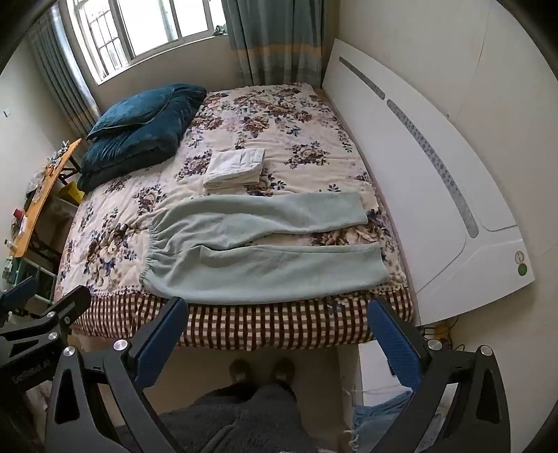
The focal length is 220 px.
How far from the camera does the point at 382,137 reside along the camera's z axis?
2.802 feet

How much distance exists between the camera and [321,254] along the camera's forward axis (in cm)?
73.2

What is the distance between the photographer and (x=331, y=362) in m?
0.98

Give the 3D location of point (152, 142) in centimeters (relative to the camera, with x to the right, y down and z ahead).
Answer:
(-68.6, -51.5, 96.8)

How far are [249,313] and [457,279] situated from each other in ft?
2.22

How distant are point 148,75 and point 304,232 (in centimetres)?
201.0

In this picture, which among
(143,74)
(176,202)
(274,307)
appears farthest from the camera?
(143,74)

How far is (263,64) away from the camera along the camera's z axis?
1.37 meters

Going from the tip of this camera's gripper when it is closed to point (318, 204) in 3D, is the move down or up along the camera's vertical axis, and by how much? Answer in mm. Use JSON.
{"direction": "up", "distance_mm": 158}

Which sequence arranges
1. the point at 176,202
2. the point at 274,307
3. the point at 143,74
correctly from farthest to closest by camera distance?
the point at 143,74, the point at 176,202, the point at 274,307

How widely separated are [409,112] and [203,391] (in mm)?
1679

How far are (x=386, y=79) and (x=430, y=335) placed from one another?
112.9 cm

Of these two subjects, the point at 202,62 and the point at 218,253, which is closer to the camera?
the point at 218,253

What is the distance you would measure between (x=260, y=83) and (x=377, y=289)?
5.969 ft

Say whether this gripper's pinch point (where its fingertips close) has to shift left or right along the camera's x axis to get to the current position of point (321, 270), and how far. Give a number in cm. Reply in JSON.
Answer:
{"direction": "right", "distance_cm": 15.0}

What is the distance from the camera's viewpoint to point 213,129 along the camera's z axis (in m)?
1.17

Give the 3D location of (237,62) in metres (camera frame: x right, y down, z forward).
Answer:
(-0.339, -1.485, 1.383)

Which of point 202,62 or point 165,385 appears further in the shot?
point 202,62

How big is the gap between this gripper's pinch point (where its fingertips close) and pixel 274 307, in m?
0.57

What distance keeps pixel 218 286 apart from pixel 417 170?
32.98 inches

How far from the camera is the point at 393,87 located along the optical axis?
69.0 centimetres

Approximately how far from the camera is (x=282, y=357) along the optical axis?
3.295 feet

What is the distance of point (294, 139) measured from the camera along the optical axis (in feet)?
3.52

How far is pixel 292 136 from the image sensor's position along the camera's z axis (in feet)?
3.56

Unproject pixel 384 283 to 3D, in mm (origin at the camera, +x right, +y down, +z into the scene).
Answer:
(380, 172, 678)

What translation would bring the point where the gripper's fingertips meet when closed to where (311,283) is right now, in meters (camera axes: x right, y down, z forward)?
(0.112, 0.123, 0.557)
